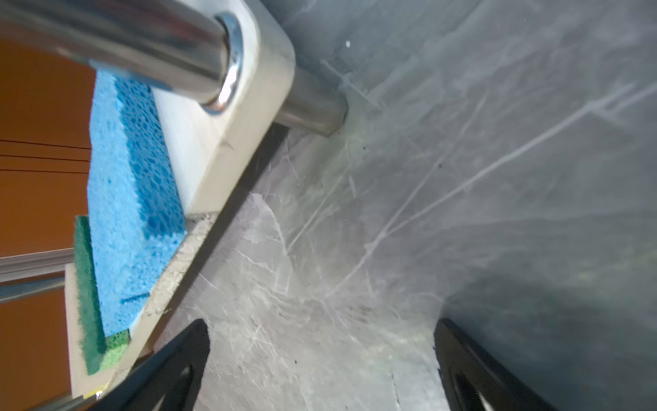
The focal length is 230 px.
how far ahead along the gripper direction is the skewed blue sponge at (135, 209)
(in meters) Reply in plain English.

In the gripper's forward direction, the gap from the tips to the skewed blue sponge at (135, 209) measures 0.022 m.

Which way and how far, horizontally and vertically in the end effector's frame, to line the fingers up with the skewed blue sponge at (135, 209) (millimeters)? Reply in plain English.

Aligning the claw with the skewed blue sponge at (135, 209) in the tool frame takes 79 mm to the left and 42 mm up.

